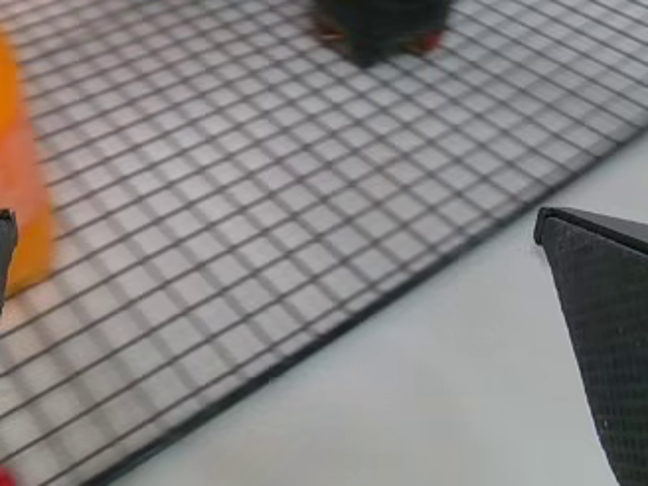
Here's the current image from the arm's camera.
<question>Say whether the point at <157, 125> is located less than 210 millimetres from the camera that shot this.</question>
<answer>No.</answer>
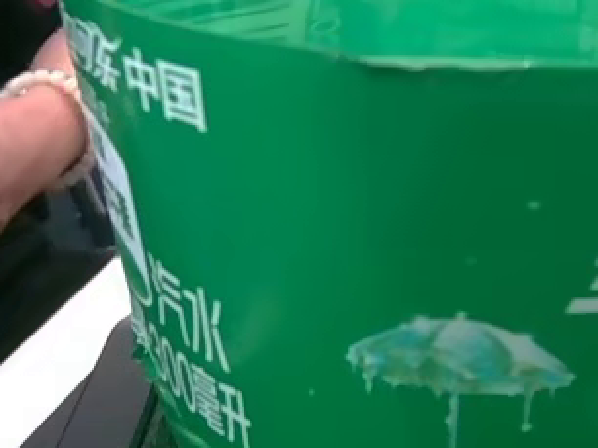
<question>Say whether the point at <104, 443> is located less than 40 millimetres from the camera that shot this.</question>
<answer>No.</answer>
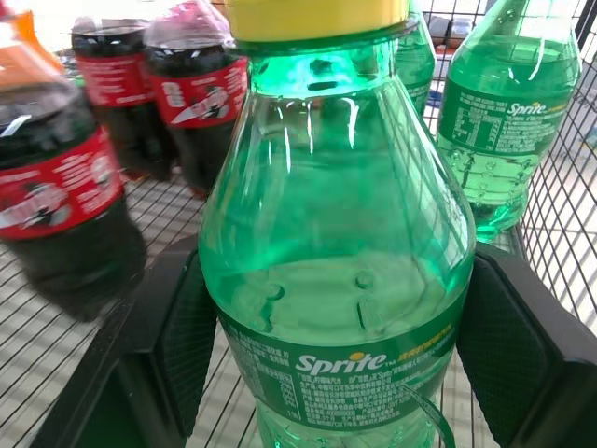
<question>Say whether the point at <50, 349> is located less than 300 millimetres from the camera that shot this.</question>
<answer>Yes.</answer>
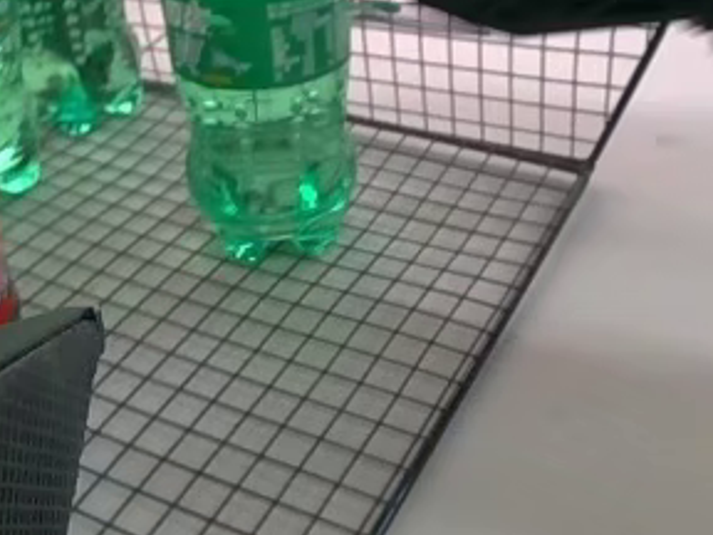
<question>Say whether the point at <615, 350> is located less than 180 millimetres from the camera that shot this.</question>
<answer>No.</answer>
